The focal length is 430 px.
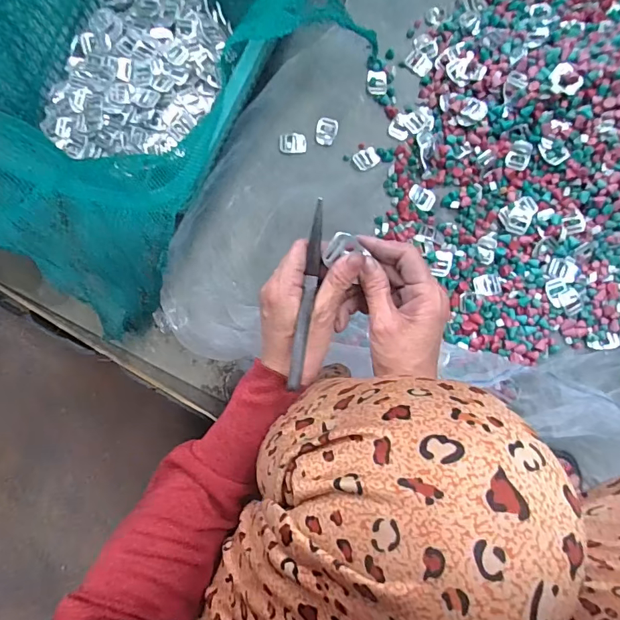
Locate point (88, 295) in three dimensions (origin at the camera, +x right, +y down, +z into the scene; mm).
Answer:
(-231, -15, 446)

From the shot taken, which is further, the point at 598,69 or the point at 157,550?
the point at 598,69

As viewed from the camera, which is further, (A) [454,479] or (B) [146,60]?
(B) [146,60]

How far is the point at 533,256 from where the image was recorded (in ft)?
2.019

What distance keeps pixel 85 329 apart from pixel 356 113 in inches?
19.56

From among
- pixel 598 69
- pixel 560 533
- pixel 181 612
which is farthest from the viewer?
pixel 598 69

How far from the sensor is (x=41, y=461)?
69.9 centimetres

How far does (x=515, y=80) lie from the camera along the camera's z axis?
0.595 meters

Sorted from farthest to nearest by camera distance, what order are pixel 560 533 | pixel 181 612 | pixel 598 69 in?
pixel 598 69 > pixel 181 612 > pixel 560 533

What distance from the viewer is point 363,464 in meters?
0.170

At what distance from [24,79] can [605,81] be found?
2.531 feet

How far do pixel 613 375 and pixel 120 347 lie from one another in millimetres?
692

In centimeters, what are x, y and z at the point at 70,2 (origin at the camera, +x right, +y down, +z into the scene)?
(-33.1, -42.6, 59.4)

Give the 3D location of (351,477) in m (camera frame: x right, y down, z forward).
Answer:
(0.016, 0.066, 0.169)

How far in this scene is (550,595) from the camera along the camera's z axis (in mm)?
138

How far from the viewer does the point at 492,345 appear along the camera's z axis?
0.587 meters

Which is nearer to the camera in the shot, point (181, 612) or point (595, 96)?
point (181, 612)

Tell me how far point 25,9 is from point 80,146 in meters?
0.169

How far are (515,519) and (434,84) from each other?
65.2cm

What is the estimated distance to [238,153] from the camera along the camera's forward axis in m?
0.600

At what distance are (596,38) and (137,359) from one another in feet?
2.550

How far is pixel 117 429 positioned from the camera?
71.3 cm

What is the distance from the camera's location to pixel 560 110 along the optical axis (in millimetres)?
590
